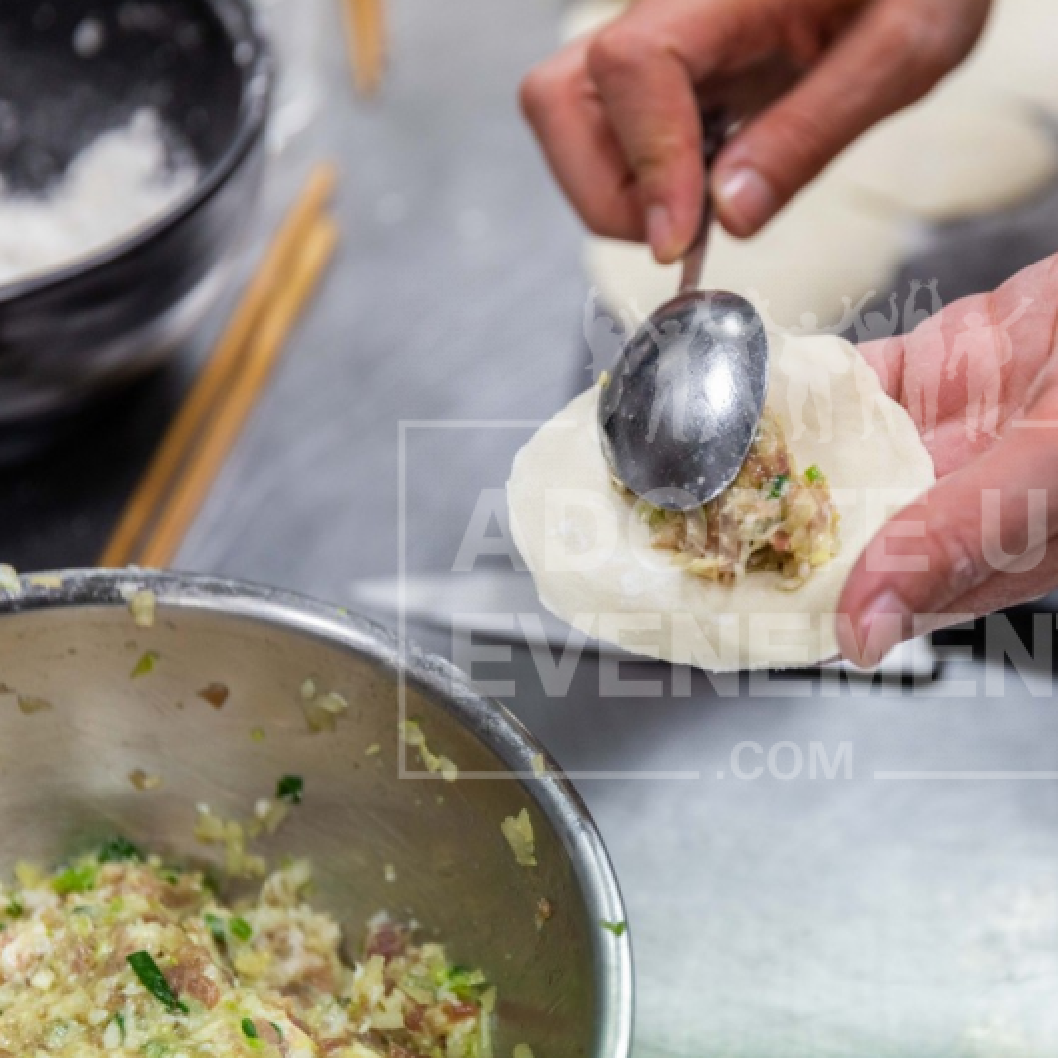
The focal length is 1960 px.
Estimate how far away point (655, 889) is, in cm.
49.5
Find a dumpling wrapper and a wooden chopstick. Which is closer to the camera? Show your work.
Dumpling wrapper: pixel (675, 599), depth ≈ 42.9 cm
Wooden chopstick: pixel (218, 368), depth ≈ 58.3 cm
Depths: 42.9 < 58.3
Closer: dumpling wrapper
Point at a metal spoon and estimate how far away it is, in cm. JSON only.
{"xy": [687, 384], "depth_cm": 42.3}
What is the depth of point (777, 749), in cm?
52.2
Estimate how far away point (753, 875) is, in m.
0.50
